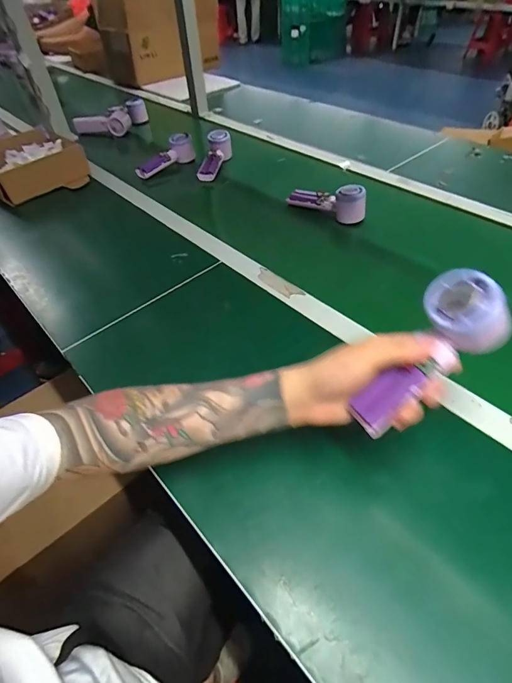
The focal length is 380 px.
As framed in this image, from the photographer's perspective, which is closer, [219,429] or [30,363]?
[219,429]

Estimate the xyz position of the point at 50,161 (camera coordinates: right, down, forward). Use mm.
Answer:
(-452, -394, 840)

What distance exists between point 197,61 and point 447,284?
1.092 m

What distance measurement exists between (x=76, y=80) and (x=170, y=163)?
3.816 feet

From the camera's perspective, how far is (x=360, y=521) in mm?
377

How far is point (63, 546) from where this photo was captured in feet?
2.478

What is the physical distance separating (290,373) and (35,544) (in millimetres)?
654

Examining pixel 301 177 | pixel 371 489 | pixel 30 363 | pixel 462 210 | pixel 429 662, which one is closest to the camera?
pixel 429 662

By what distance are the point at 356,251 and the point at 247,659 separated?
0.861 meters

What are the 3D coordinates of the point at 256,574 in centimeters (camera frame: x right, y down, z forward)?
(0.0, 21.5, 35.4)

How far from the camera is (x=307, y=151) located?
0.961m

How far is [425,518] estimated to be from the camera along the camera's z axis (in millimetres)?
373

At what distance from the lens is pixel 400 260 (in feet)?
2.633

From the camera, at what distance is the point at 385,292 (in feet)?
2.780

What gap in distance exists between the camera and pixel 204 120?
1137 millimetres

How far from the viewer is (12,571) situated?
69.7 cm

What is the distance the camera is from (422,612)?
1.061 ft

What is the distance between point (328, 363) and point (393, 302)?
0.565 metres

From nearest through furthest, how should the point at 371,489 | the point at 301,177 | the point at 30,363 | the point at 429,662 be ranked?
the point at 429,662, the point at 371,489, the point at 301,177, the point at 30,363

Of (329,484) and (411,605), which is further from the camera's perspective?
(329,484)

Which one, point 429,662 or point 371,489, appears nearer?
point 429,662

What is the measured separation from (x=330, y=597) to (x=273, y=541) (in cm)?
6.7

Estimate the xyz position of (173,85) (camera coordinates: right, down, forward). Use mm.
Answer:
(-304, -951, 1420)
